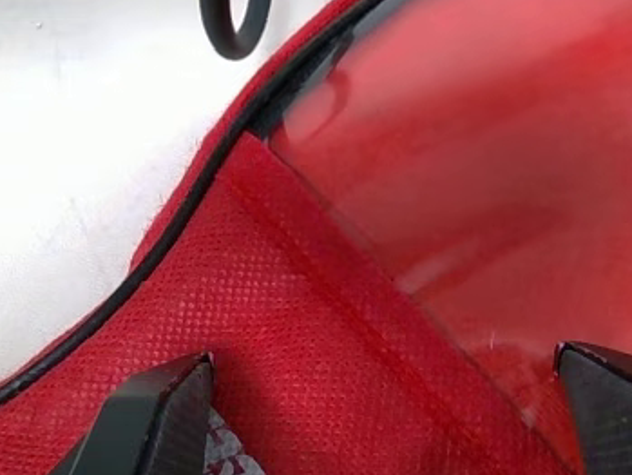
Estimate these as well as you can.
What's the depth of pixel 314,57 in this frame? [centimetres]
approx. 12.8 cm

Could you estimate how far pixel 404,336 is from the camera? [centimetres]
approx. 10.7 cm

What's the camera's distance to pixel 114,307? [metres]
approx. 0.113 m

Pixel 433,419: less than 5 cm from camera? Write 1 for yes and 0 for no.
0

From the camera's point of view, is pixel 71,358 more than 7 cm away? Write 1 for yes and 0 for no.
1

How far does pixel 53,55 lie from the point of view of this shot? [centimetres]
approx. 15.1 cm

